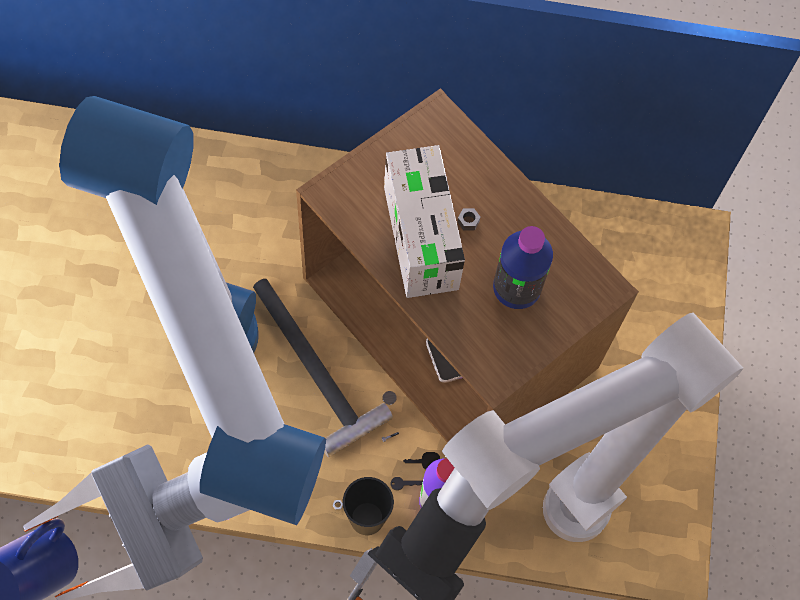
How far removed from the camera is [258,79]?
2064 millimetres

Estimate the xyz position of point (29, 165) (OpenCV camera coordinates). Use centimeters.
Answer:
(-58.6, -21.3, 200.0)

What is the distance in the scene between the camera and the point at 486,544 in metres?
1.789

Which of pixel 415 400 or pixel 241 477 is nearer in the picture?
pixel 241 477

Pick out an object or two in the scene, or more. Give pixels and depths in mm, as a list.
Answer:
- bottle (522, 268): 1525 mm
- nut (469, 213): 1665 mm

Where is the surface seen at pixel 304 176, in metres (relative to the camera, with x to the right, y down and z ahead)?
(-0.152, -0.196, 2.011)

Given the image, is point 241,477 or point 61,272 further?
point 61,272

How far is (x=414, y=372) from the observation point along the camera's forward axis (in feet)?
6.163

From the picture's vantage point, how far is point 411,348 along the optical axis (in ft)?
6.212

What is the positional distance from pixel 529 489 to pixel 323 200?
0.519m

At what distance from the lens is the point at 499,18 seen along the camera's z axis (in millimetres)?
1815

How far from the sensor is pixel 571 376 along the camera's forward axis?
1.788 meters

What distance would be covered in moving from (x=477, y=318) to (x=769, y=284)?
4.307 feet

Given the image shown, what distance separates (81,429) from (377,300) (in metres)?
0.475

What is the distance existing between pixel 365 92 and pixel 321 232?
0.330 metres

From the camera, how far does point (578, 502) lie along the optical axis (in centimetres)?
168.8

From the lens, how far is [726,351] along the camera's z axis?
1324mm

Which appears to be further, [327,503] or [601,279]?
[327,503]
